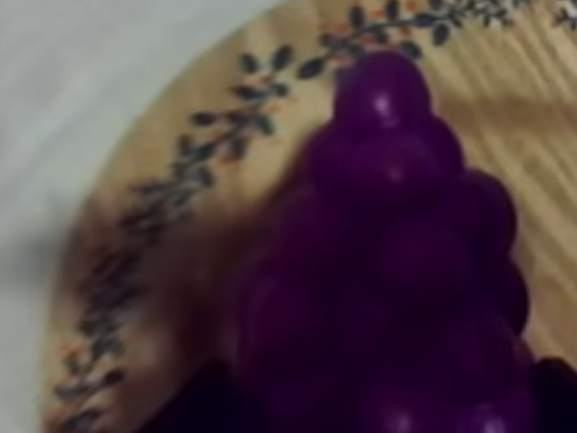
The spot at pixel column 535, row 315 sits 19.7 centimetres from the camera.
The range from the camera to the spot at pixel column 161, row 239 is 22.0 centimetres.
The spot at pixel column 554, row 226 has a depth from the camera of 19.7 centimetres.
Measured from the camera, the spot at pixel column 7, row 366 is 23.6 centimetres away.
